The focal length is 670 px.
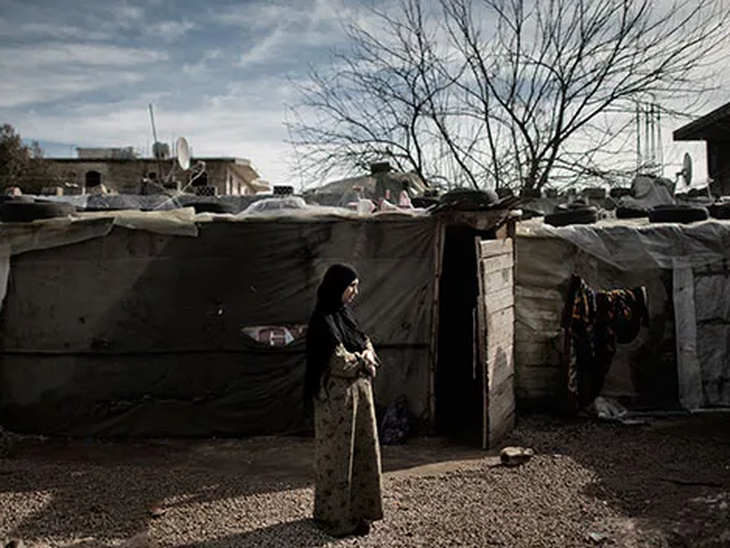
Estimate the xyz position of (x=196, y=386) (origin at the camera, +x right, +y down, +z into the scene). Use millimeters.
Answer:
(-1737, 1165, 6911)

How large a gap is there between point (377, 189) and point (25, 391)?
7.87 metres

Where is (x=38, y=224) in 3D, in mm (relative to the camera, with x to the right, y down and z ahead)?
(-3350, -503, 6812)

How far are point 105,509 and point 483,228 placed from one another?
4.21 m

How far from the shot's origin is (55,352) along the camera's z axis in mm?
6848

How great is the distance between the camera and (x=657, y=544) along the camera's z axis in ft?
13.2

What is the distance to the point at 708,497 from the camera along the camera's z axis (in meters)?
4.82

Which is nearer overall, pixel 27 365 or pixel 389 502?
pixel 389 502

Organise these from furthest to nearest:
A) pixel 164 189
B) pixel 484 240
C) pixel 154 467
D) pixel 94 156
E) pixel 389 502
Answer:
pixel 94 156, pixel 164 189, pixel 484 240, pixel 154 467, pixel 389 502

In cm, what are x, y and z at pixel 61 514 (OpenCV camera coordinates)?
(-211, 167, 462)

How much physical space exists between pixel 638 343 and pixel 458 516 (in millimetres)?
4188

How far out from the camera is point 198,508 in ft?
15.5

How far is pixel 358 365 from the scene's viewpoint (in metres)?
4.16

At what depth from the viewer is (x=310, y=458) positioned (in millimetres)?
6050

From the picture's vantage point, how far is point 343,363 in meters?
4.10

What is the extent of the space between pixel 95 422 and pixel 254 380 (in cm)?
167

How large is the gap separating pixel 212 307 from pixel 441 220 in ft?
8.27

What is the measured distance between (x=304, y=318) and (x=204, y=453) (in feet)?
5.42

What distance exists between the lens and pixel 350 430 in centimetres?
412

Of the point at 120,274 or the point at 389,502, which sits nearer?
the point at 389,502

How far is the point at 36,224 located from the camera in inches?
268

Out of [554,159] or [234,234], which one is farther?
[554,159]

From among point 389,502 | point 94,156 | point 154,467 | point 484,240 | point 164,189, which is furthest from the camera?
point 94,156
